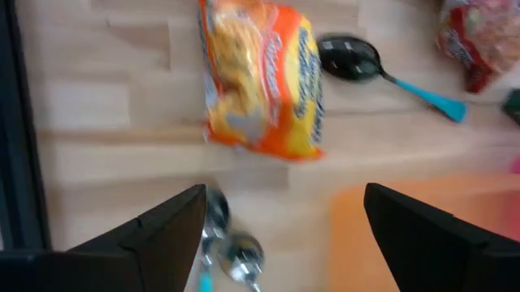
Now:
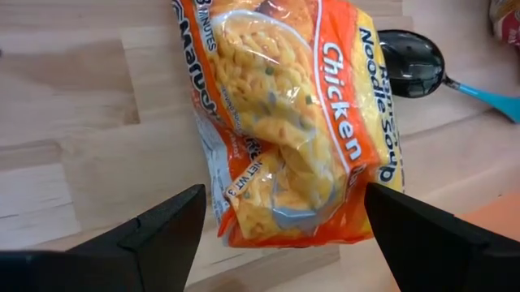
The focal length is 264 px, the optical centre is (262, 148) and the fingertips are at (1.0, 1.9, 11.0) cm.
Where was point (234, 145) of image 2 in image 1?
[220, 89]
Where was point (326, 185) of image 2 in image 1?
[252, 104]
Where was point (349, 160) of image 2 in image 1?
[271, 96]
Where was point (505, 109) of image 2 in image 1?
[442, 107]
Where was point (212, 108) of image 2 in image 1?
[210, 65]
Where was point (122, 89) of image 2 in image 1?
[164, 50]
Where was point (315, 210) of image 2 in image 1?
[248, 120]
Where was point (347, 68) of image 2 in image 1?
[282, 49]
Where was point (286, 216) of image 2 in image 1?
[233, 120]
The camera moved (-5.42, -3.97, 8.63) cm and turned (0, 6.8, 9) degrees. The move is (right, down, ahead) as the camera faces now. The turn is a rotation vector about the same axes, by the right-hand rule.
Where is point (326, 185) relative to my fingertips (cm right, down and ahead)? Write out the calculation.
In image 1: (252, 104)
Lens distortion: small
Without the rotation = (252, 104) rotated by (0, -6.8, -9) degrees = (214, 108)
Disparity in x = 214 - 326 = -112 px
Pixels from centre = 214 - 262 = -48 px
Depth = (focal length * move right - pixels from centre * move ahead) / disparity = (264 * (-5.42) - (-48) * 8.63) / (-112) = (-1430.88 - (-414.24)) / (-112) = -1016.64 / (-112) = 9.1 cm
Right of the camera = (x - centre x) * depth / focal length = (326 - 262) * 9.1 / 264 = 2.2 cm
Down from the camera = (y - centre y) * depth / focal length = (185 - 148) * 9.1 / 264 = 1.3 cm
From the fingertips = (right, down, depth) - fingertips = (2.2, 1.3, 9.1) - (1.0, 1.9, 11.0) = (1.2, -0.6, -1.9) cm
Between the fingers? maybe
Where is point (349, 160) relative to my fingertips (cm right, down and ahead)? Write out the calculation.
In image 1: (271, 96)
Lens distortion: small
Without the rotation = (271, 96) rotated by (0, -6.8, -9) degrees = (231, 97)
Disparity in x = 231 - 349 = -118 px
Pixels from centre = 231 - 262 = -31 px
Depth = (focal length * move right - pixels from centre * move ahead) / disparity = (264 * (-5.42) - (-31) * 8.63) / (-118) = (-1430.88 - (-267.53)) / (-118) = -1163.35 / (-118) = 9.9 cm
Right of the camera = (x - centre x) * depth / focal length = (349 - 262) * 9.9 / 264 = 3.3 cm
Down from the camera = (y - centre y) * depth / focal length = (160 - 148) * 9.9 / 264 = 0.5 cm
From the fingertips = (right, down, depth) - fingertips = (3.3, 0.5, 9.9) - (1.0, 1.9, 11.0) = (2.3, -1.4, -1.1) cm
Between the fingers? maybe
